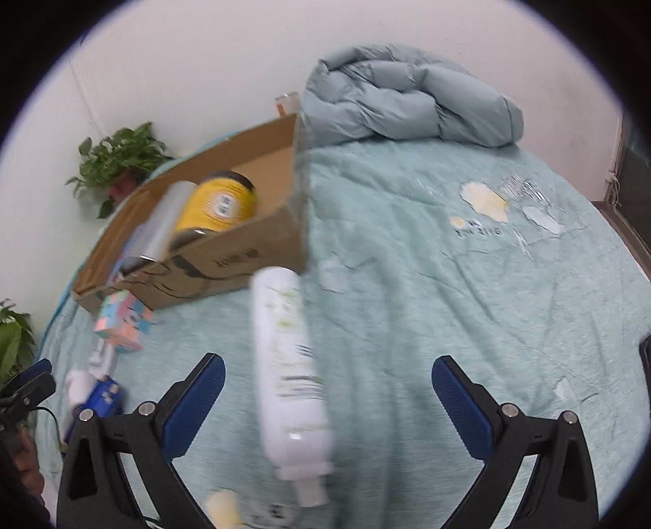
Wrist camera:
### whether the surface at 289,66 is farther from the viewer than the surface at 331,471
Return a boolean.
True

### What distance is the surface at 265,160 from the camera at? Roughly is fine.
45 cm

### i need the depth for the surface at 317,102
Roughly is fine.
41 cm

### At what distance from the camera does the surface at 285,373 appear? Roughly is fine.
14 cm

